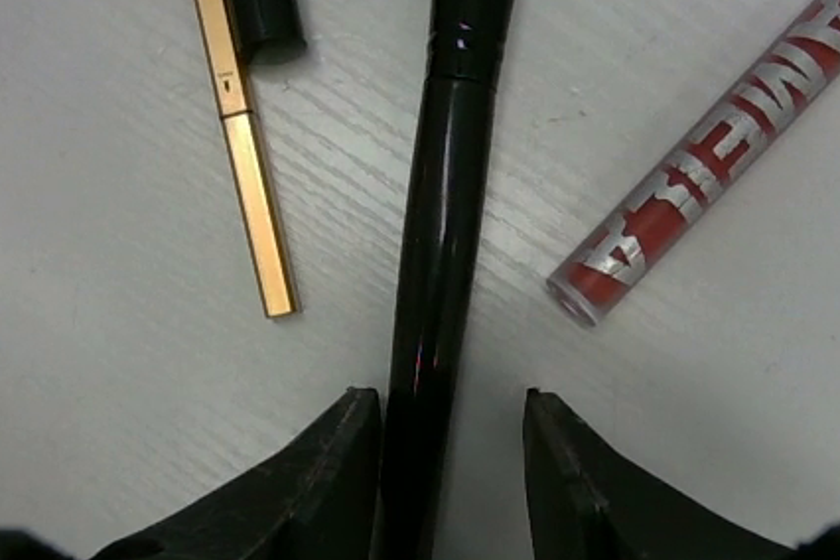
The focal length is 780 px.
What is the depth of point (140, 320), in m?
0.152
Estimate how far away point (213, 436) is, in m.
0.151
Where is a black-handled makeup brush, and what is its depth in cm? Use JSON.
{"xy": [452, 125], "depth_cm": 14.3}
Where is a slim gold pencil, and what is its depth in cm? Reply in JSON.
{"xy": [229, 87], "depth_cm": 14.9}
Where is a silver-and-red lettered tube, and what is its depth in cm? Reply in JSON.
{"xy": [771, 87], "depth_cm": 14.4}
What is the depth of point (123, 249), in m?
0.152
